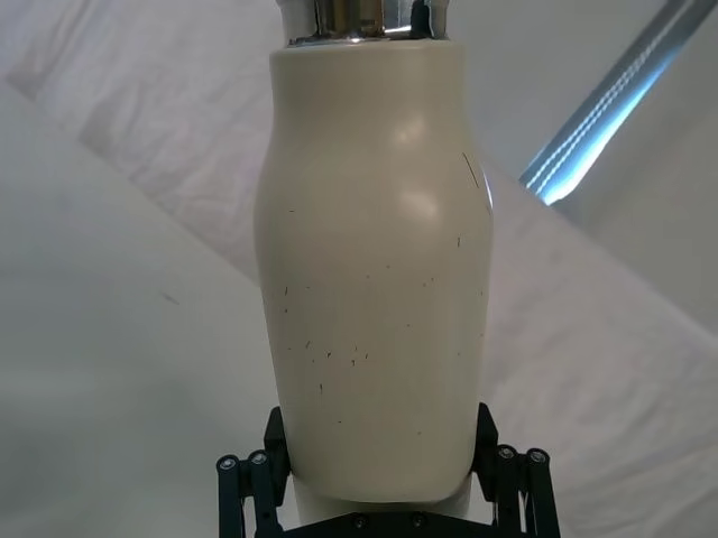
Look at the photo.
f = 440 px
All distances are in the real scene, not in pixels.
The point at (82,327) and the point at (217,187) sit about 13.7 inches from each other.
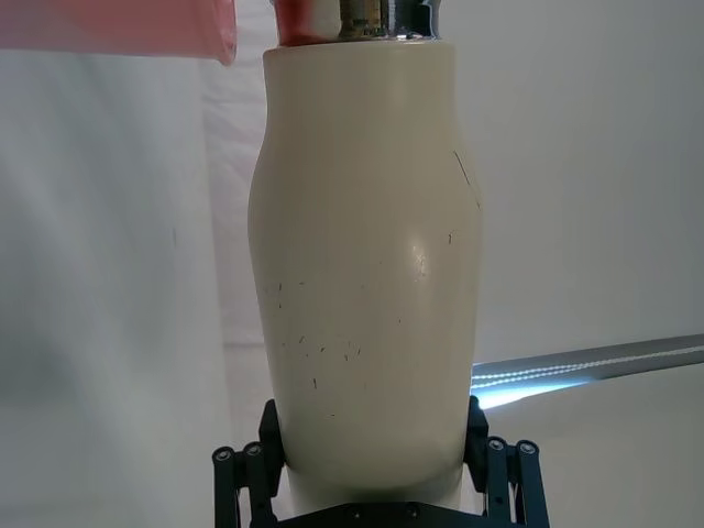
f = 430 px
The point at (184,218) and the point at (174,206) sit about 1.3 inches from each other.
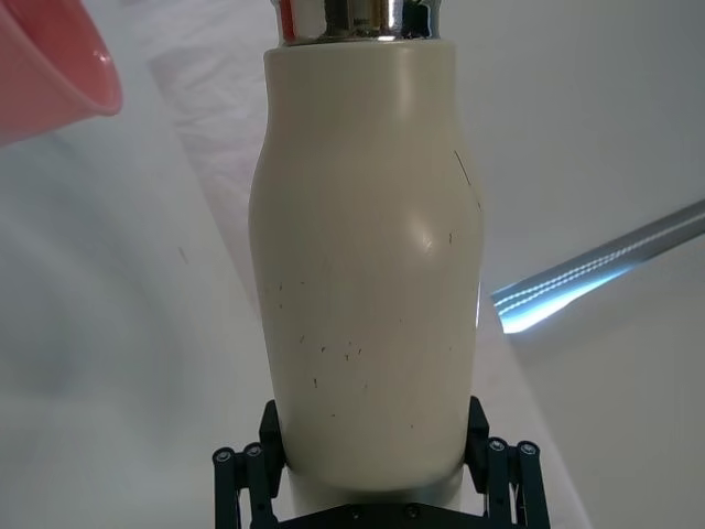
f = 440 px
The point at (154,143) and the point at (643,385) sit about 38.8 inches from each other.
